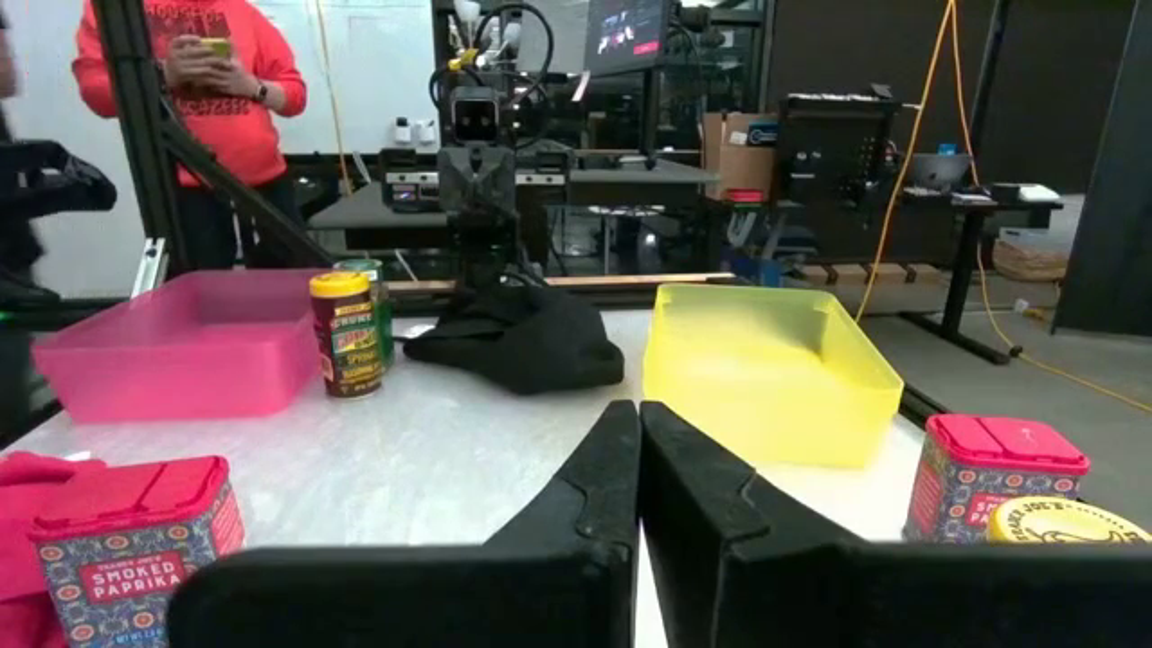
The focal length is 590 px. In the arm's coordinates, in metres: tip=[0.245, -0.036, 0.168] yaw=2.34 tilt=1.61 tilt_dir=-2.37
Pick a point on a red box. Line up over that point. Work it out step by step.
Red box: pixel (137, 522)
Spot straight below the gripper: below the image
Error right in the image ≈ -0.198 m
Error up in the image ≈ 0.108 m
Image right, in the arm's axes = (cos(yaw), sin(yaw)) = (cos(2.34), sin(2.34)) = (-0.696, 0.718)
Image up, in the arm's axes = (-sin(yaw), cos(yaw)) = (-0.718, -0.696)
Move = error right · image right + error up · image up = -0.198 · (-0.696, 0.718) + 0.108 · (-0.718, -0.696) = (0.060, -0.217) m
Target = tip + move = (0.245, -0.036) + (0.060, -0.217) = (0.305, -0.253) m
Distance to move = √(0.060² + (-0.217)²) = 0.225 m
Lined up before moving (within 0.02 m)? 0.225 ≥ 0.02, so no
